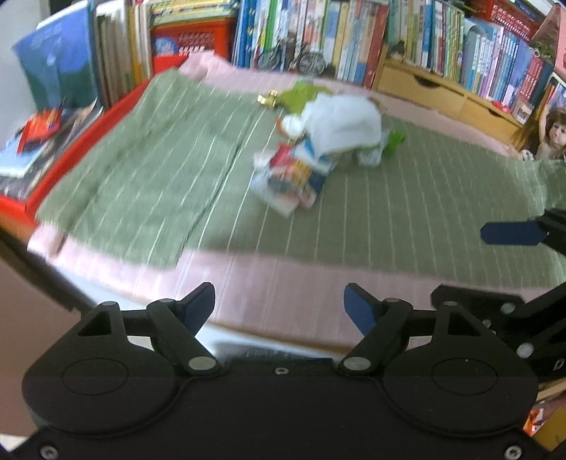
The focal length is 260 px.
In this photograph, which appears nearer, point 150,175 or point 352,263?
point 352,263

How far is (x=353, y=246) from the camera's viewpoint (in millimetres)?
282

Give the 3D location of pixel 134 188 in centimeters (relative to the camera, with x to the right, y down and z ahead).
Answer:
(-18.8, -4.5, 30.1)

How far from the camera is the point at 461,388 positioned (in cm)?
4.2

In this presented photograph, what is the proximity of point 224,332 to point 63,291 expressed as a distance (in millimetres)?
742

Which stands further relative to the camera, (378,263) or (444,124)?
(444,124)

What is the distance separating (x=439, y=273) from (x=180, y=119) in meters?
0.441

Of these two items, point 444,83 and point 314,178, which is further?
point 444,83

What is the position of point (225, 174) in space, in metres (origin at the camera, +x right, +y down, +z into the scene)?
(-0.071, -0.061, 0.327)

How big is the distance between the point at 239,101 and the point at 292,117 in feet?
0.490

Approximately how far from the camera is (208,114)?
413mm

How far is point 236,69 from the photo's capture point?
0.570m

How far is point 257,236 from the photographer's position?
0.916 ft

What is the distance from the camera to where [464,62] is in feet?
1.566

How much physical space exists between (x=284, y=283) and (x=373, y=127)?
203 millimetres

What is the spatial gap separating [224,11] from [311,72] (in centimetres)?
26.6

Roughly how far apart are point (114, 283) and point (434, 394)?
28.1 centimetres

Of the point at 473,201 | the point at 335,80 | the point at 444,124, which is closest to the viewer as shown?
the point at 473,201

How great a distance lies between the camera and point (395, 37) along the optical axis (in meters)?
0.494

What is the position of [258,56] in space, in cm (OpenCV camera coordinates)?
(-5.5, -41.1, 55.9)

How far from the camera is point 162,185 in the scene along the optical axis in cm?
30.8

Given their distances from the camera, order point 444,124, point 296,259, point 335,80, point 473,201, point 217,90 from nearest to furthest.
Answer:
point 296,259 < point 473,201 < point 217,90 < point 444,124 < point 335,80

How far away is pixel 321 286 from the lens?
252 millimetres
